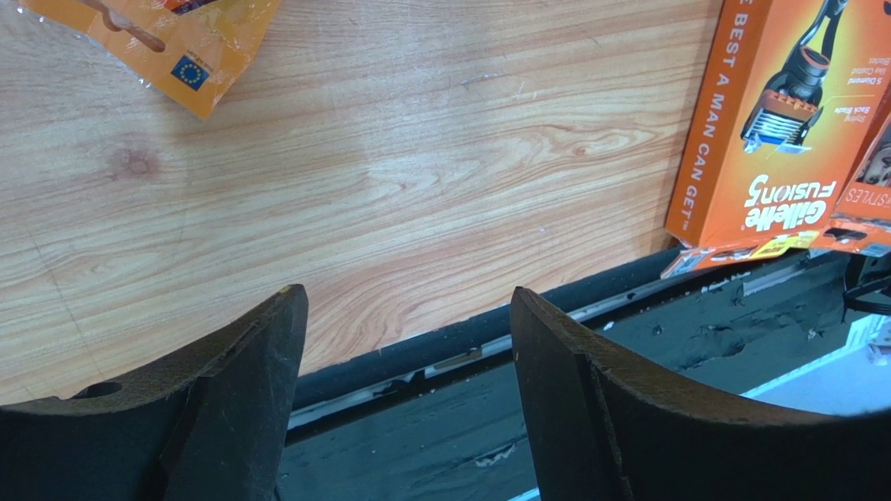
Which way, right or left, is the wrong direction to pan the camera to centre the box seen at 794,83?
Answer: left
Which way must the camera pan, right or left, for the narrow orange BIC blister pack seen at 175,11 to leave the frame without ever passing the middle?
Answer: right
